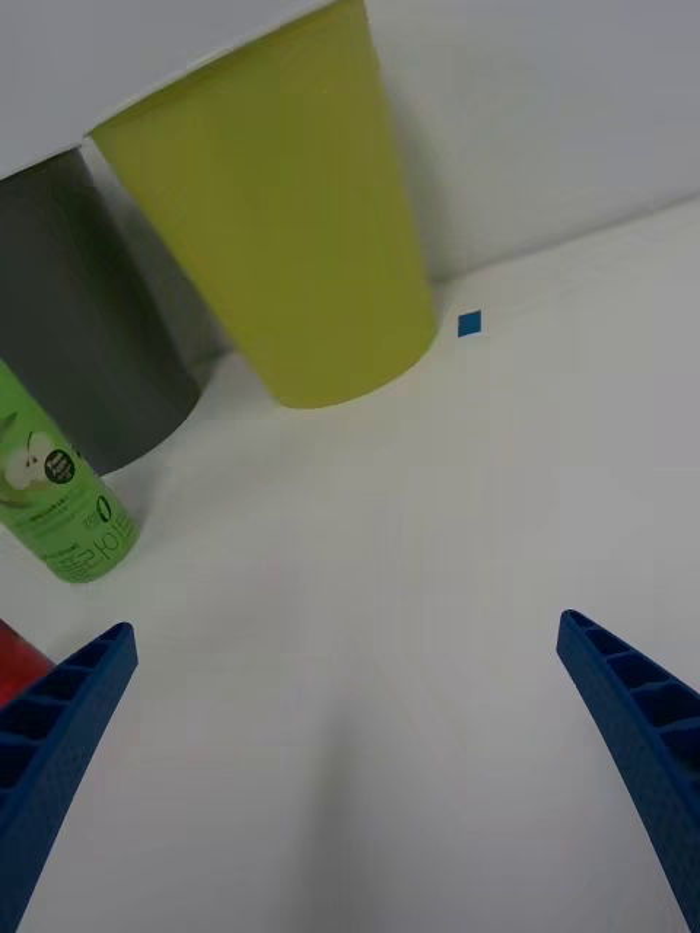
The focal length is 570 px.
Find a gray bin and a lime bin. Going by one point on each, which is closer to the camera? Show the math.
Gray bin: pixel (82, 315), depth ≈ 43.5 cm
Lime bin: pixel (290, 219), depth ≈ 35.5 cm
Comparison: 35.5 < 43.5
Closer to the camera: lime bin
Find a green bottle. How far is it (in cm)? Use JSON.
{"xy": [66, 496], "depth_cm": 35.8}
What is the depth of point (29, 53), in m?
0.466
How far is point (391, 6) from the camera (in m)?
0.425
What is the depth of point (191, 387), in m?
0.549
